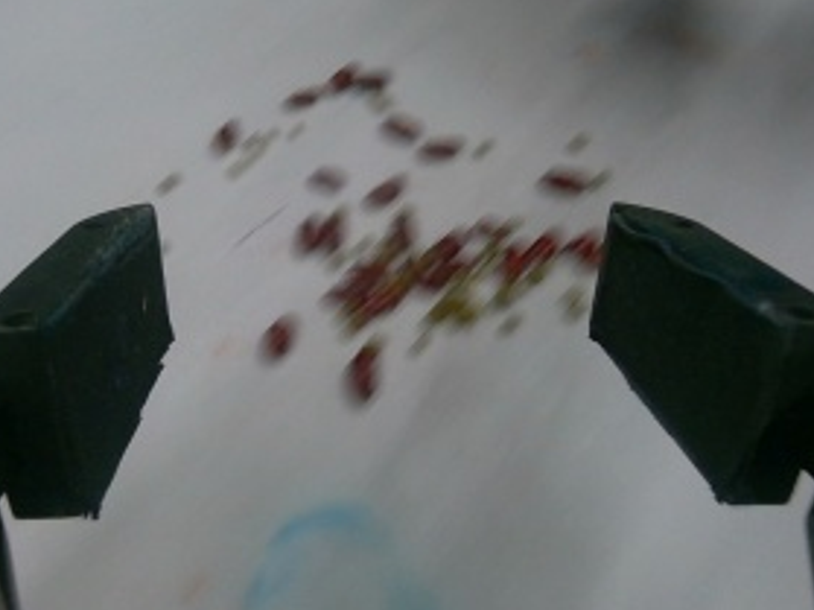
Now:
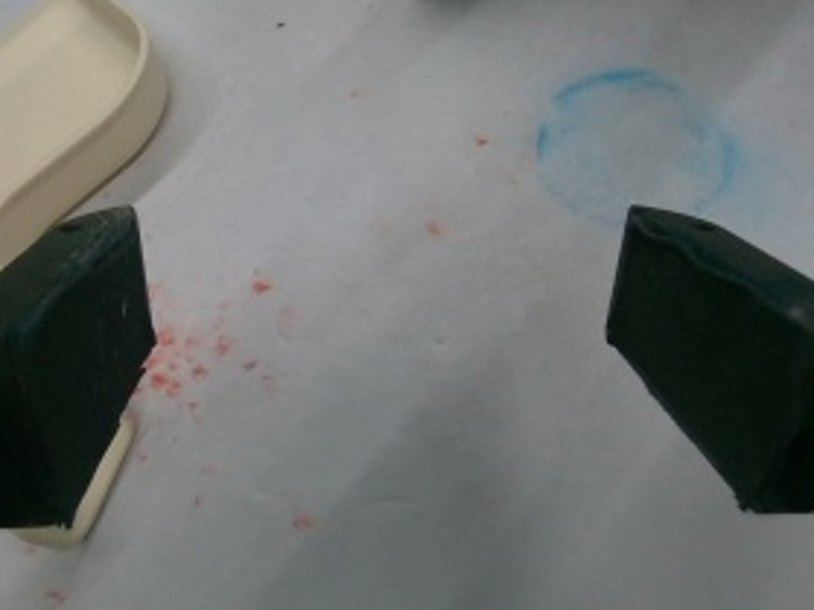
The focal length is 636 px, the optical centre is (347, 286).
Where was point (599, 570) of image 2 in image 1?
out of view
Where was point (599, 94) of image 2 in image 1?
[315, 537]
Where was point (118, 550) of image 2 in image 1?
out of view
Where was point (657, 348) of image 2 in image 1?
on the gripper
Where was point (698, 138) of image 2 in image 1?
[397, 607]
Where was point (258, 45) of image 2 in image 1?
out of view
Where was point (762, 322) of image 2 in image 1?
on the gripper
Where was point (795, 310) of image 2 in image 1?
on the gripper
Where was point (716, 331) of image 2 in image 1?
on the gripper
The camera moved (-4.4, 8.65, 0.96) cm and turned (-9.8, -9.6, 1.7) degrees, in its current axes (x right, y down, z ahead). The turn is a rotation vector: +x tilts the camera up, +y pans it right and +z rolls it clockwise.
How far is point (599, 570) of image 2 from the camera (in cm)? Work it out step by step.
Match in image 1: out of view, so can't triangulate
Depth ≈ 11.6 cm
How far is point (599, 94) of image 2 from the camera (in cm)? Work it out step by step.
Match in image 1: (315, 537)
Lens distortion: small
Corrected for the turn = (315, 537) rotated by (9.8, 9.6, -1.7) degrees = (427, 418)
Parallax in y = 418 - 94 = 324 px
Pixels from centre = 418 - 286 = 132 px
Depth = (focal length · move down - pixels from centre · move ahead) / parallax = (636 · 8.65 - 132 · 0.96) / 324 = (5501.4 - 126.72) / 324 = 5374.68 / 324 = 16.6 cm
